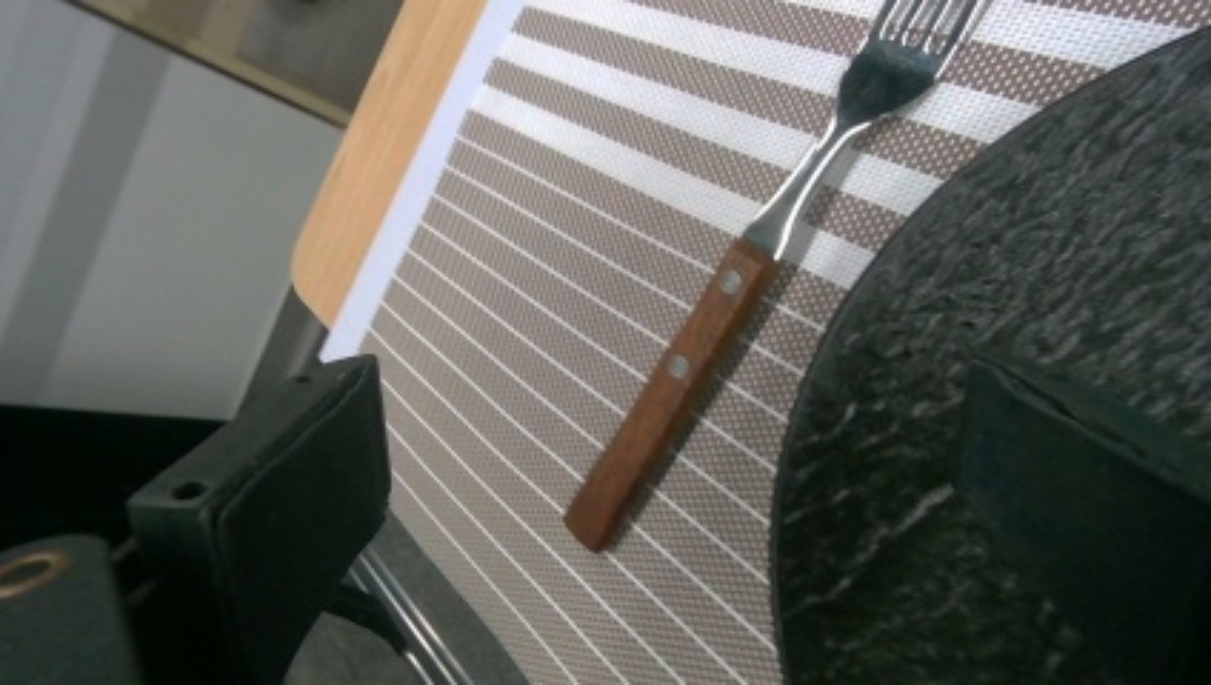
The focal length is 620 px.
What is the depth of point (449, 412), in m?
0.23
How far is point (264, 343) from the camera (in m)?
1.28
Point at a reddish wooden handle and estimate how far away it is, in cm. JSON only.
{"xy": [729, 301], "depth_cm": 16.3}
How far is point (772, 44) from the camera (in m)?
0.18
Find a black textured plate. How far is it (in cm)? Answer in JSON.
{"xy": [1043, 266], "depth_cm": 12.3}
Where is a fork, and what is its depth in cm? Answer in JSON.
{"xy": [923, 27], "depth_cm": 15.9}
